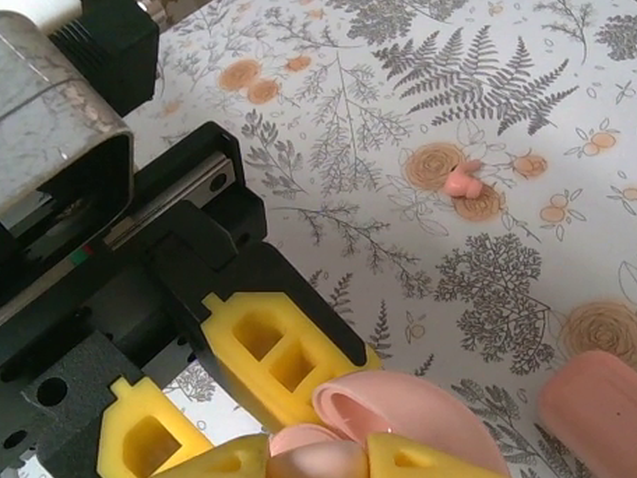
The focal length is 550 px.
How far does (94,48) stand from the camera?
8.3 centimetres

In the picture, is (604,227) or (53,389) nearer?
(53,389)

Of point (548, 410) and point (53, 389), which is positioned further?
point (548, 410)

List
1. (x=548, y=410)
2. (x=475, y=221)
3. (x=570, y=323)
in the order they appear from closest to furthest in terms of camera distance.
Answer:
(x=548, y=410)
(x=570, y=323)
(x=475, y=221)

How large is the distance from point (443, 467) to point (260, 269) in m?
0.066

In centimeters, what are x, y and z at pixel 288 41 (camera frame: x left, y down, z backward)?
(2.7, -17.6, -49.0)

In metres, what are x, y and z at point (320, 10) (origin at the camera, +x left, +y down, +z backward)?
(-0.002, -0.208, -0.502)

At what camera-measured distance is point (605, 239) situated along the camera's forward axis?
29.1cm

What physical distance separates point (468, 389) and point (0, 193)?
247 millimetres

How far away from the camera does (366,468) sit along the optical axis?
0.261 ft

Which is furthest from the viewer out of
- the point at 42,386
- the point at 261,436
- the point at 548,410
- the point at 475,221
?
the point at 475,221

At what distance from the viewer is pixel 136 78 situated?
0.093 m

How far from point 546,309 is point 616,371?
0.167 ft

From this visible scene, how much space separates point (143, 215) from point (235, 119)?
0.328 meters

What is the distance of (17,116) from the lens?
0.216 ft

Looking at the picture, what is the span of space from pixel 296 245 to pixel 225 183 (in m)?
0.203

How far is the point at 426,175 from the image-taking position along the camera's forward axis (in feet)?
1.162

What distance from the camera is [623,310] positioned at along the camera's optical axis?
0.267 metres

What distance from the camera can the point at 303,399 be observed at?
0.121 m

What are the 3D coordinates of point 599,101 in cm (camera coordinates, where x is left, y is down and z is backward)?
(-17.7, -8.6, -34.5)

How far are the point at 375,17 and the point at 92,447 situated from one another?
440 millimetres

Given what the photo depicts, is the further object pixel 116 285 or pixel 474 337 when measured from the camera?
pixel 474 337

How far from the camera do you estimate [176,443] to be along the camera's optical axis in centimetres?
11.7
